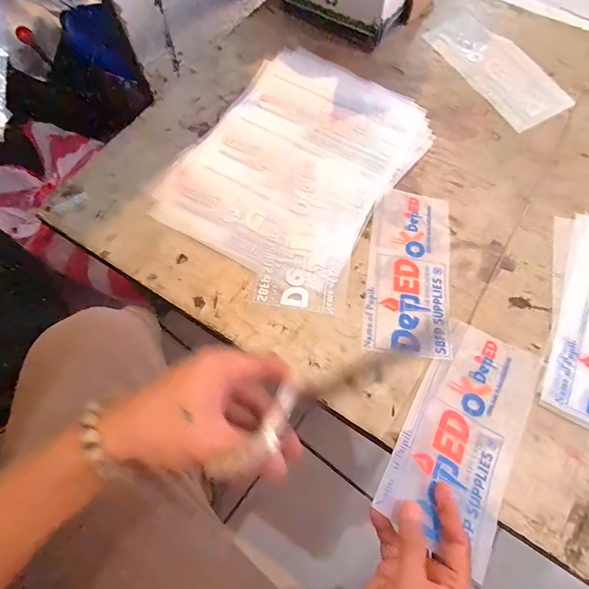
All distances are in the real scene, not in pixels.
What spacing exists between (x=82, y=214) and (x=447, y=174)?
1.661 feet

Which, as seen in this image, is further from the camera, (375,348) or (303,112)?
(303,112)

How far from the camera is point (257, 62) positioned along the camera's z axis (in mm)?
622

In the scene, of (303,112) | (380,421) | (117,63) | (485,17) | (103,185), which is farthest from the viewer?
(117,63)

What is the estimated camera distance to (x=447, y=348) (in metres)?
0.438

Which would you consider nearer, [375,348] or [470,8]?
[375,348]

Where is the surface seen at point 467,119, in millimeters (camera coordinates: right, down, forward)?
(261, -265, 582)

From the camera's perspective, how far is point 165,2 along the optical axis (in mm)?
596

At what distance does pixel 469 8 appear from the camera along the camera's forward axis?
67.4 centimetres

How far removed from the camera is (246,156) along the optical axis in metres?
0.545

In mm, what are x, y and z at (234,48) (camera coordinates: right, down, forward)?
(-100, -406, 634)

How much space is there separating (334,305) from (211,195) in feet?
0.738

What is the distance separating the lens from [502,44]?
0.639m

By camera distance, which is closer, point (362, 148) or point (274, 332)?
point (274, 332)

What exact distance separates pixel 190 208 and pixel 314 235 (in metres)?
0.170

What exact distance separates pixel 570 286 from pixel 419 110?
0.336 meters

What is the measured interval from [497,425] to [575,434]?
77 mm

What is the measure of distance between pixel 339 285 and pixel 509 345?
20.7 centimetres

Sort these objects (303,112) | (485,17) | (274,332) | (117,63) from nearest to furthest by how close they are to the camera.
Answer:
(274,332) < (303,112) < (485,17) < (117,63)

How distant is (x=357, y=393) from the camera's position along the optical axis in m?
0.416

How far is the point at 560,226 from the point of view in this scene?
1.667ft

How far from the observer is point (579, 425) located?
1.312 ft

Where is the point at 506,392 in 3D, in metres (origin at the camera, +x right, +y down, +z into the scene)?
(0.230, 0.107, 0.417)
